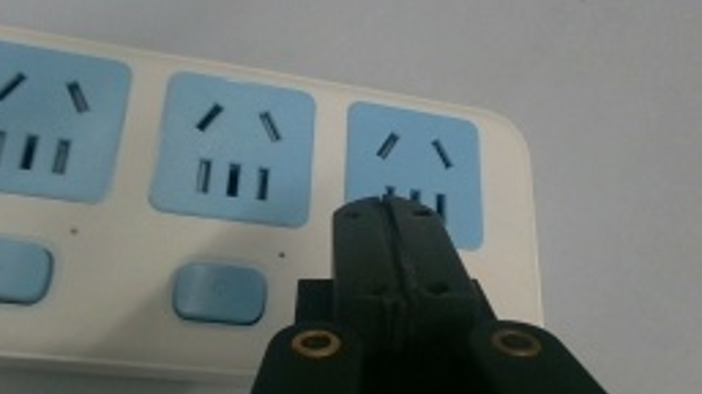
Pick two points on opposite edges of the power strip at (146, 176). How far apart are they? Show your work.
Actual span ≈ 6.9 cm
Edges: (131, 371), (157, 55)
Span in the image = √((157 - 131)² + (371 - 55)²) = 317 px
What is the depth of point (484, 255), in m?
0.139
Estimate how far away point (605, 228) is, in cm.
18.6
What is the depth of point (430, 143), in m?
0.145
